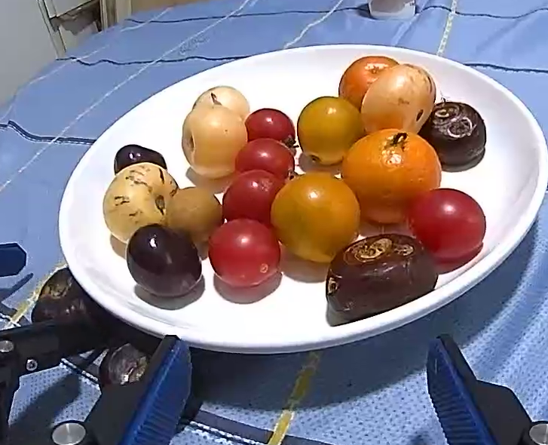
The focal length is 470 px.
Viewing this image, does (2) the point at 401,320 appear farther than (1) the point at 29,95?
No

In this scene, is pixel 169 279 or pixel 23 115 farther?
pixel 23 115

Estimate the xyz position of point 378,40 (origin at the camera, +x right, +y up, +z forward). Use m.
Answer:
(0.103, 0.184, 0.435)

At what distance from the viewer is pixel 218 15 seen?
2.043ft

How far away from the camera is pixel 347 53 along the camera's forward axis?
0.322 meters

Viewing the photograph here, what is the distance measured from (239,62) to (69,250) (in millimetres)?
200

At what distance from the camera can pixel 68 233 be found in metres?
0.211

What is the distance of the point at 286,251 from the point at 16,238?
19.9 centimetres

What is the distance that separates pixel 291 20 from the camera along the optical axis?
53.3 centimetres

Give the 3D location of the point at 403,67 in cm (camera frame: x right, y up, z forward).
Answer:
(6.5, 7.9, 22.0)

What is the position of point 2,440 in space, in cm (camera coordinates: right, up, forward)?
(-9.4, -7.3, 12.7)

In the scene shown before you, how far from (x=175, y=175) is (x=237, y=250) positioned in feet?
0.380

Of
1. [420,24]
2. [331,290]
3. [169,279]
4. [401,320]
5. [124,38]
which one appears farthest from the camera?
[124,38]

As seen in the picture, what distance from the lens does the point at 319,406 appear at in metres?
0.161

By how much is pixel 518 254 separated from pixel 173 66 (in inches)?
16.02

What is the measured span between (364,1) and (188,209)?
18.15 inches

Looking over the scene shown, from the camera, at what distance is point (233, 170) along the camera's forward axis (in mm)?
258

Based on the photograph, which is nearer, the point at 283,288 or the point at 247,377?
the point at 247,377

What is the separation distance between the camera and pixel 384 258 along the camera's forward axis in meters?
0.160

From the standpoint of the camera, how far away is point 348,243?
0.624ft

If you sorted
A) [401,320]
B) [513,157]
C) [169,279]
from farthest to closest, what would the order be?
[513,157]
[169,279]
[401,320]

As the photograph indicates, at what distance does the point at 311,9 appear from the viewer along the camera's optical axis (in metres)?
0.561

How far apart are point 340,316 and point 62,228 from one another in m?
0.142
